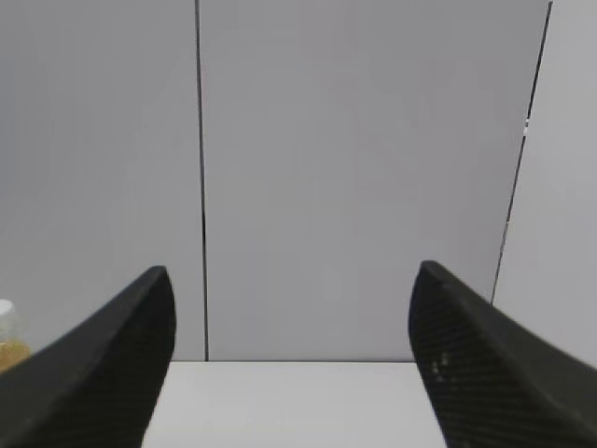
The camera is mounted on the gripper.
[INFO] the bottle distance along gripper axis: 25.7 cm
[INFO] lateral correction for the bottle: left: 26.8 cm
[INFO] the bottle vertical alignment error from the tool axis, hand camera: down: 23.9 cm
